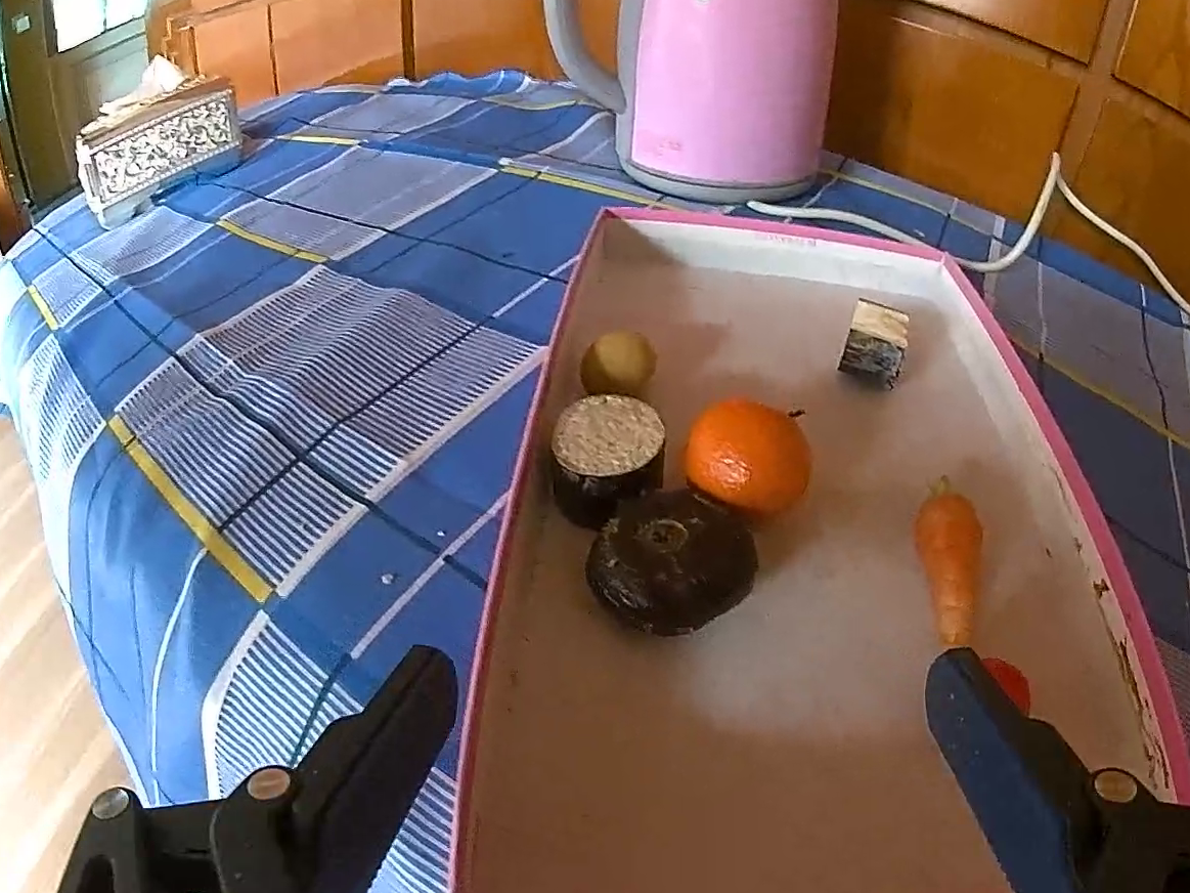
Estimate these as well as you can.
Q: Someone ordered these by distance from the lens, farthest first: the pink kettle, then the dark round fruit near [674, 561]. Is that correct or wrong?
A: correct
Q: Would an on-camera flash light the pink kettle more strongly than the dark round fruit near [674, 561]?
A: no
